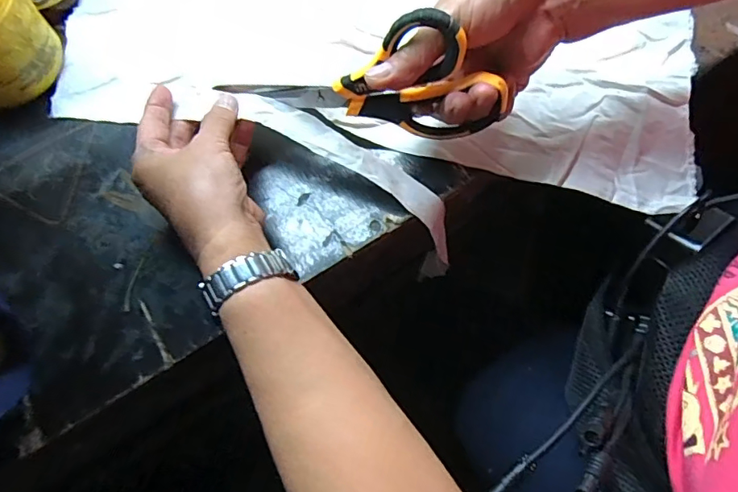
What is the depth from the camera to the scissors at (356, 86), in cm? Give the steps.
Opposite edges: (216, 88), (511, 99)
Physical size parallel to the image plane ~ 19.1 cm
Apparent size = sqrt((511 - 216)**2 + (99 - 88)**2) = 295 px
Focal length ~ 500 px
Depth = focal length * physical size / apparent size = 500 * 19.1 / 295 = 32.4 cm
